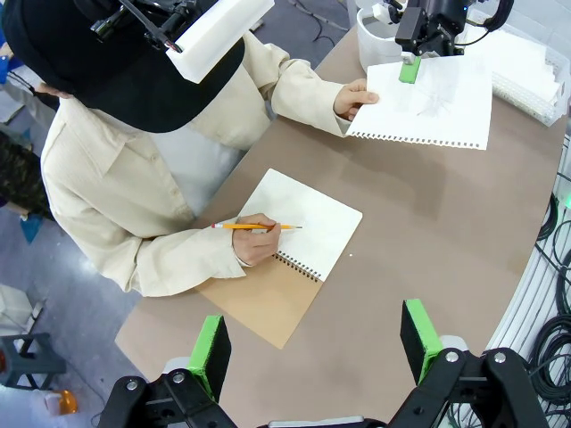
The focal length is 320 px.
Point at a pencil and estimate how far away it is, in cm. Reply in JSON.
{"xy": [238, 226], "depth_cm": 52.7}
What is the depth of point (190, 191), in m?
0.631
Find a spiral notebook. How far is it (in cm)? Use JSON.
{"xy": [270, 299], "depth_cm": 56.3}
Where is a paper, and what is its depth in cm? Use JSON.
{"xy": [441, 111], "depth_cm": 38.0}
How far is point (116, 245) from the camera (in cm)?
55.6
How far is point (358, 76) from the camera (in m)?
0.666
